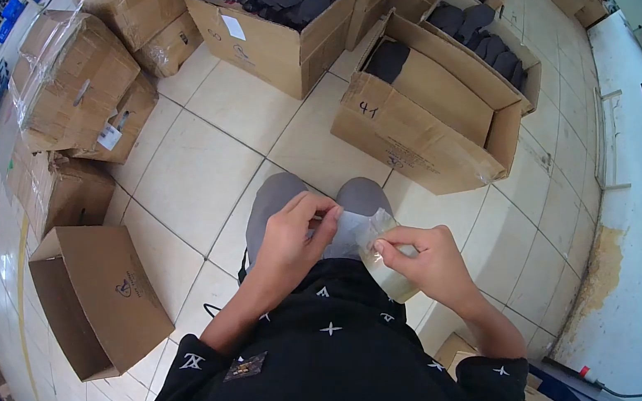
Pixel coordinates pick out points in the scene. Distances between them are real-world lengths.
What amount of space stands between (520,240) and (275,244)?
1.13 m

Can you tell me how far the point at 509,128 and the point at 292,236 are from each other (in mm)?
665

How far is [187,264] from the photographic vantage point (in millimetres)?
788

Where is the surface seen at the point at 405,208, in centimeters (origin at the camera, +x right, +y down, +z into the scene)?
(29.0, 2.8, 84.0)

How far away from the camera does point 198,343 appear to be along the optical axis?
0.30 m

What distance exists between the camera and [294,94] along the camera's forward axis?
817 millimetres

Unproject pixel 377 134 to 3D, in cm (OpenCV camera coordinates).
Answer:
(15.2, -17.7, 65.7)

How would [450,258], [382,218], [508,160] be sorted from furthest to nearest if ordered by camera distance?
1. [508,160]
2. [382,218]
3. [450,258]

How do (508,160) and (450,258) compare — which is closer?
(450,258)

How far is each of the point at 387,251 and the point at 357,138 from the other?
537 mm

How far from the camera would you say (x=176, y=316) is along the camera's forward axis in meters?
0.76

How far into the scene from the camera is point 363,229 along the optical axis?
30.1cm

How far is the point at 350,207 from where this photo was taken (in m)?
0.72

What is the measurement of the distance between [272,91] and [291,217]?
71.3 cm

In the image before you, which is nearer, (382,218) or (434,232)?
(434,232)

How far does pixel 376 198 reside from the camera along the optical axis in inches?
28.78

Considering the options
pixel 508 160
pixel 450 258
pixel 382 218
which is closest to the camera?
pixel 450 258

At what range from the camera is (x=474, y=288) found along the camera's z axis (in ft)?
0.78

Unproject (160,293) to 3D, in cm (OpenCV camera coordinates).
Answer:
(-59.8, 34.5, 76.3)

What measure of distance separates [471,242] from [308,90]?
835mm

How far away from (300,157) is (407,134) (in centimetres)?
36.7

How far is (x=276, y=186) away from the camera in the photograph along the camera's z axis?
2.407ft
